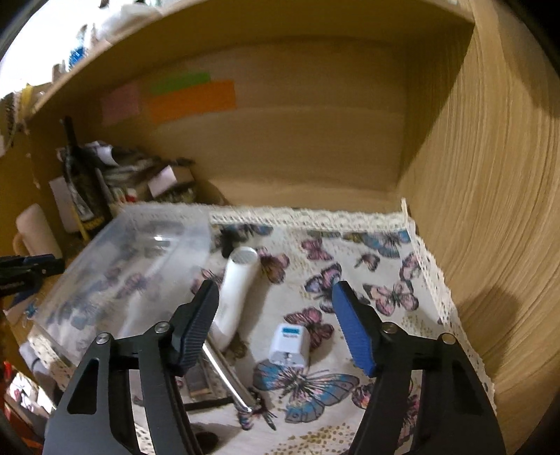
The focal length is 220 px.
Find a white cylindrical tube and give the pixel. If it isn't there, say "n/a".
(238, 294)
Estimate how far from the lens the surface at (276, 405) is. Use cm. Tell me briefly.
Roughly 14.5 centimeters.
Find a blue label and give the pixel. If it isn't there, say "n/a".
(291, 329)
